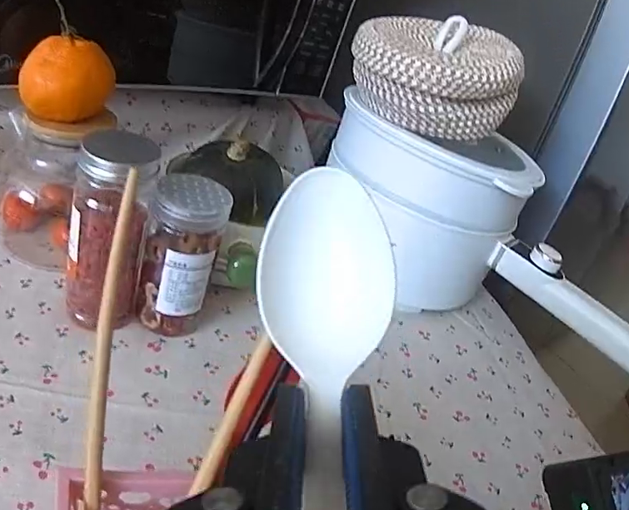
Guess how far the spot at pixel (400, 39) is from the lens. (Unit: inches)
17.6
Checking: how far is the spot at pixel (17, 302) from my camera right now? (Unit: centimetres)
36.4
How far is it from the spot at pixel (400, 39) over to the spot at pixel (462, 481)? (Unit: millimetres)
392
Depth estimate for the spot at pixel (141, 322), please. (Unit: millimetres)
399
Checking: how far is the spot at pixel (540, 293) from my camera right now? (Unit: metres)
0.484
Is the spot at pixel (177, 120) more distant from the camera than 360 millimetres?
Yes
